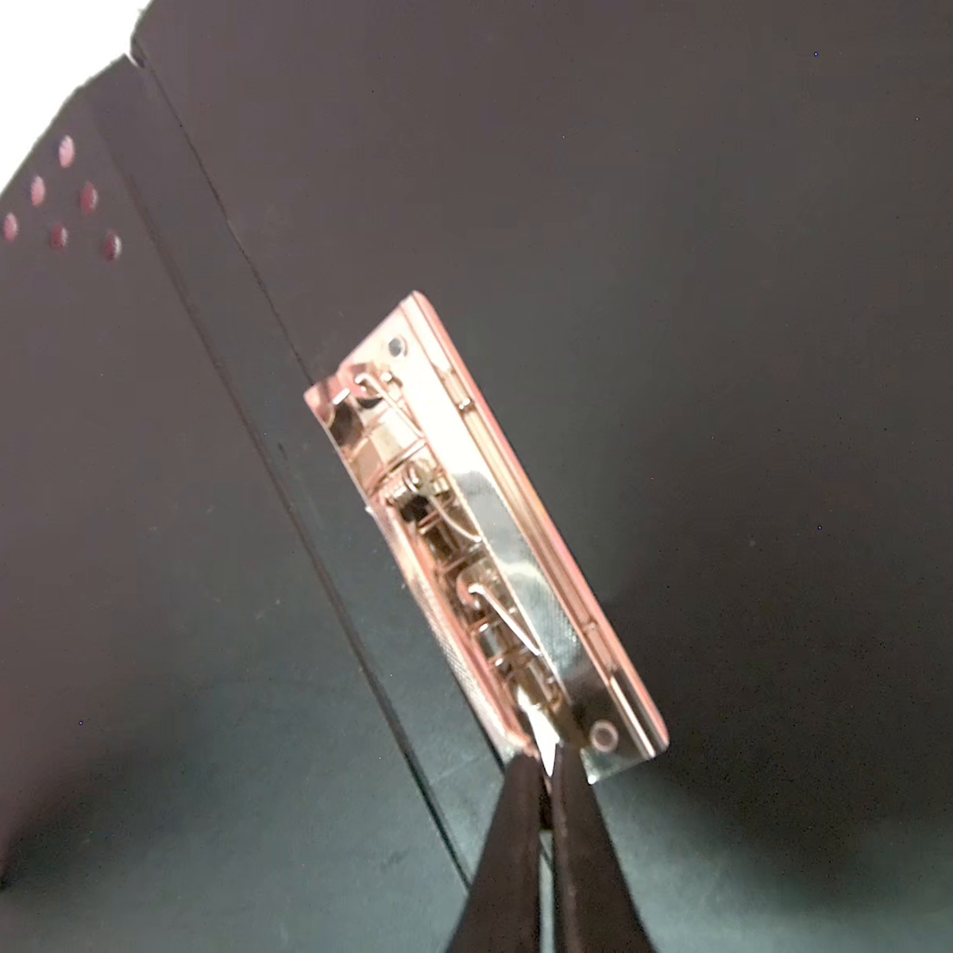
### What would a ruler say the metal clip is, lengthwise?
10.1 cm

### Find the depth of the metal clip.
11.2 cm

